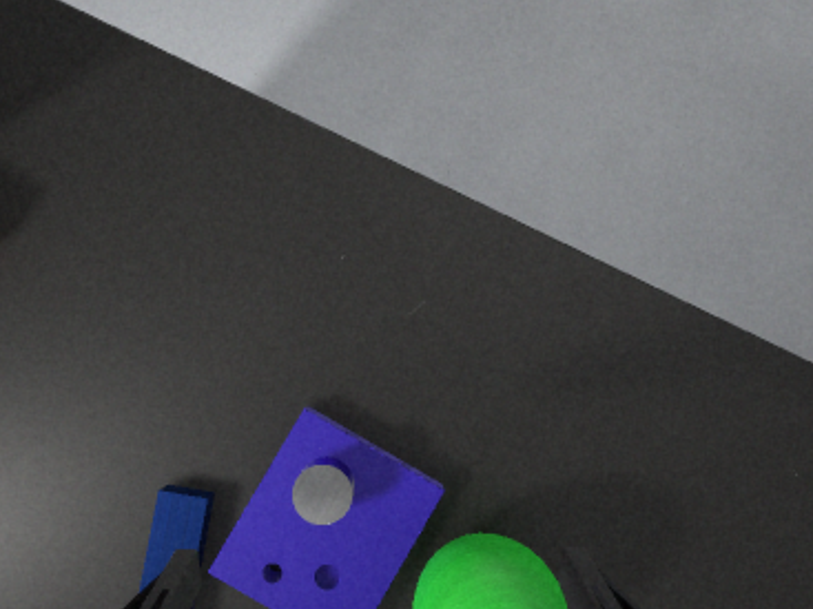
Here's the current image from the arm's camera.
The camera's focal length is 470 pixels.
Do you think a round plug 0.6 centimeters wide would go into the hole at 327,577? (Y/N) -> Y
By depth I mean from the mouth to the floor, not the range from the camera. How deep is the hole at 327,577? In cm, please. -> 0.5 centimeters
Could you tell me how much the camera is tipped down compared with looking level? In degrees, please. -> 82°
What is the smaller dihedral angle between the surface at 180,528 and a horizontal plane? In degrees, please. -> 0°
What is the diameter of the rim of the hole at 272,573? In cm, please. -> 1.0 centimeters
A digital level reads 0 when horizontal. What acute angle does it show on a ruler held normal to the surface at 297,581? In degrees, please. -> 90°
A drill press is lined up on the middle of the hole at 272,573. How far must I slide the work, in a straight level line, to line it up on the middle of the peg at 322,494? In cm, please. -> 5.0 centimeters
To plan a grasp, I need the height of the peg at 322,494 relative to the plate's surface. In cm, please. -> 1.7 centimeters
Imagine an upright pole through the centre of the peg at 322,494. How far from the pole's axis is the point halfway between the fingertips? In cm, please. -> 2.5 centimeters
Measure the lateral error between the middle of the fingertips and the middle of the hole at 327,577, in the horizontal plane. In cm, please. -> 5.0 centimeters
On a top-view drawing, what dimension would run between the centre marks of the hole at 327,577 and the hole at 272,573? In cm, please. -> 2.7 centimeters
